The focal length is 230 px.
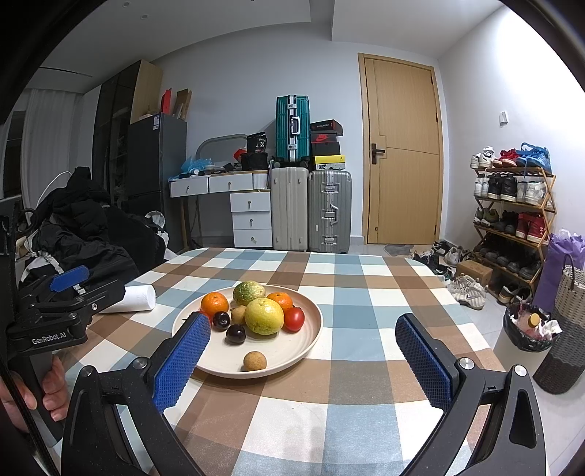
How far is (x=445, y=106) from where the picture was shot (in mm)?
1887

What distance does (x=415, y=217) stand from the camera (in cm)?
234.4

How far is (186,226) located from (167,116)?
1.26 m

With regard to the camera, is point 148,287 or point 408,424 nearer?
point 408,424

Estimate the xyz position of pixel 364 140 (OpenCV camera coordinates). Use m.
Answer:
(0.660, -1.206, 2.117)

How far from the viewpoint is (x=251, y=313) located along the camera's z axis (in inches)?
10.68

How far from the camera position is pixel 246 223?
1.99 meters

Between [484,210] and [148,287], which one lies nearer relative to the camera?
[148,287]

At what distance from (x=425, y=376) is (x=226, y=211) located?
2.44m

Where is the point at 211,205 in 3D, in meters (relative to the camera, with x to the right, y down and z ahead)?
(-1.012, -0.526, 2.298)

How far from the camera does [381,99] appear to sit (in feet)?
6.40

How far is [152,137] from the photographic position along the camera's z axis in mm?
1675

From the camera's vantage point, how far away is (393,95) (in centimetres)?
192.0

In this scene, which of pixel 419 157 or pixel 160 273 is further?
pixel 419 157

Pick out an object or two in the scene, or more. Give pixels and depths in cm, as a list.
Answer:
- checked table (366, 414): 16.8 cm

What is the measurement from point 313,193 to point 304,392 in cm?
179.4

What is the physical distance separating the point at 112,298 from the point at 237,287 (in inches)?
7.72

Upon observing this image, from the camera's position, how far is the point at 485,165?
1.17m
